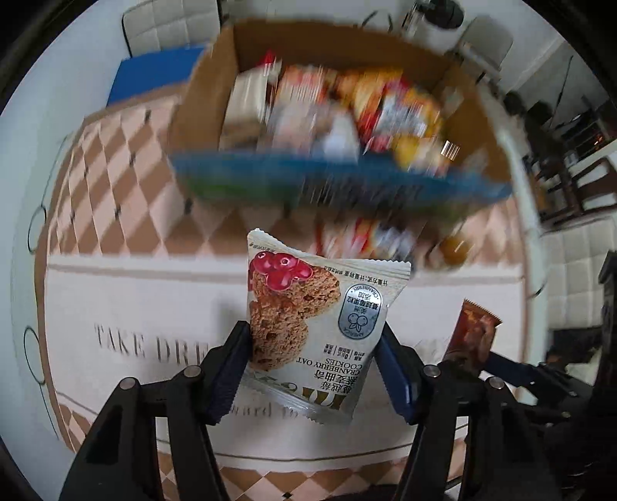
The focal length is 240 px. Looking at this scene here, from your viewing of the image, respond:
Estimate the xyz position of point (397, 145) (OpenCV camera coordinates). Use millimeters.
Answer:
(99, -134, 238)

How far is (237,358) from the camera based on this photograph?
89 millimetres

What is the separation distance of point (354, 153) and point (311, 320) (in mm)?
218

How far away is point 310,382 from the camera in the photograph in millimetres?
104

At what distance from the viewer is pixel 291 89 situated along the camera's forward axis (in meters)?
0.232

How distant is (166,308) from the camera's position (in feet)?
0.740

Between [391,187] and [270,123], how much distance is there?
0.455 feet

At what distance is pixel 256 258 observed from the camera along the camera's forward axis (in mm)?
106

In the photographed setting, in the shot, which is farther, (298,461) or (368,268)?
(298,461)

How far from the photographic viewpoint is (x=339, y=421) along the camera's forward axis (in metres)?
0.108

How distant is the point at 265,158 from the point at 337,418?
163 mm

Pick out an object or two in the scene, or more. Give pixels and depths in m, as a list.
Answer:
- counter [127, 293]: 0.221 m
- open cardboard box [208, 100]: 0.189 m
- cookie packet [320, 332]: 0.101 m

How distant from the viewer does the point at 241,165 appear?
15.2 centimetres

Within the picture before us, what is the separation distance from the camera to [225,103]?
0.757ft

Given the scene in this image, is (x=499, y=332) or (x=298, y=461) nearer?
(x=298, y=461)

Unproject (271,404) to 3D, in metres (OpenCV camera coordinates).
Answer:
(-0.045, 0.158, 0.222)

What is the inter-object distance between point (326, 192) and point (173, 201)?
18.6 cm

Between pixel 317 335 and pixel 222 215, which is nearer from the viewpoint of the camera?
pixel 317 335
